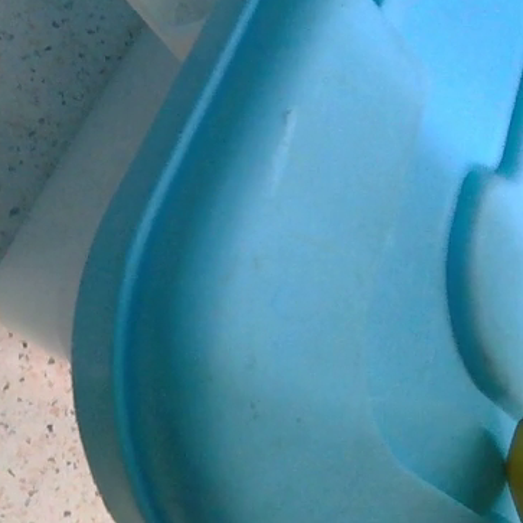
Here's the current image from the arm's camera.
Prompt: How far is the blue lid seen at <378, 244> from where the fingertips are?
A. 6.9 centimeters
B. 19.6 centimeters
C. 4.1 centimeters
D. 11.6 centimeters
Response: C

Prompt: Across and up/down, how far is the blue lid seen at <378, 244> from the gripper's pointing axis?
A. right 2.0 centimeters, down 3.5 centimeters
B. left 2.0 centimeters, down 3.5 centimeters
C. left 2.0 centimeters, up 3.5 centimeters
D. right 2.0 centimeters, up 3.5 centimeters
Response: D

